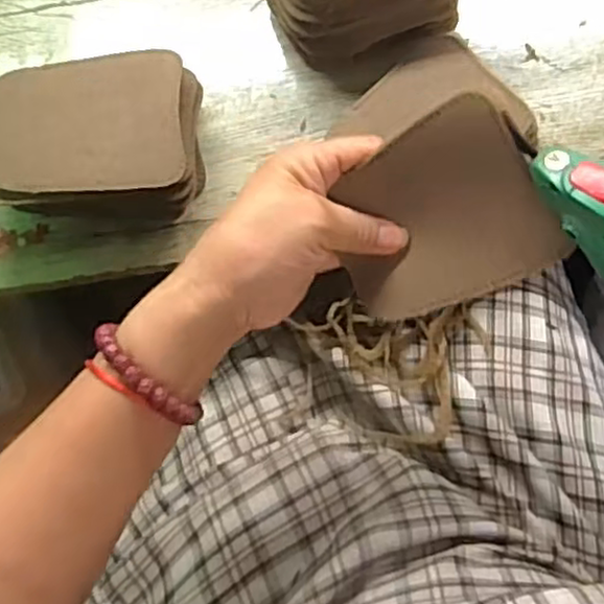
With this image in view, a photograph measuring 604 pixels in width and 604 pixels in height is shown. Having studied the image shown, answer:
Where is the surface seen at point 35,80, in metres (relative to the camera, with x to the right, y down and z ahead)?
(-0.163, -0.137, 0.435)

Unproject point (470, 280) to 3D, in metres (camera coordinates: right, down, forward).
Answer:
(0.083, -0.012, 0.350)

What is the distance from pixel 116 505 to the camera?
33.7 centimetres

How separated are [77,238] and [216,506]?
7.46 inches

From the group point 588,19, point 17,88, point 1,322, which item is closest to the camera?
point 17,88

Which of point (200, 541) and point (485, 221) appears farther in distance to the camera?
point (200, 541)

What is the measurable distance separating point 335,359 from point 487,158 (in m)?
0.228

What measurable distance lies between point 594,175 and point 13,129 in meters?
0.334

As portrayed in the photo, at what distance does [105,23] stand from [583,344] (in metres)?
0.422

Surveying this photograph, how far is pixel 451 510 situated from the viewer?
443mm

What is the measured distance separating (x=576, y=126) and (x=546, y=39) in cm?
7.4

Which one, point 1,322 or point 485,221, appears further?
point 1,322

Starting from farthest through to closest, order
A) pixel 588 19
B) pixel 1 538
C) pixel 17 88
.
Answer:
pixel 588 19 > pixel 17 88 > pixel 1 538

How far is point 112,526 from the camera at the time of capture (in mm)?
340

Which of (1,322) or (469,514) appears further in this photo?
(1,322)

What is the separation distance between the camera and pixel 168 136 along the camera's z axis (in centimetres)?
42.5

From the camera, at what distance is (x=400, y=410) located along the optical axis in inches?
19.45

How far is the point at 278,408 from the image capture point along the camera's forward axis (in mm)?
522

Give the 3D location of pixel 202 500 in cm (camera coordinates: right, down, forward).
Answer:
(-5.9, 11.5, 48.6)

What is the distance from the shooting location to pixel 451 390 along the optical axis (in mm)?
501

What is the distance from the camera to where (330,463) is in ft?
1.566

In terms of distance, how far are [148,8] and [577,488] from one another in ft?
1.456

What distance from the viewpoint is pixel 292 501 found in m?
0.467
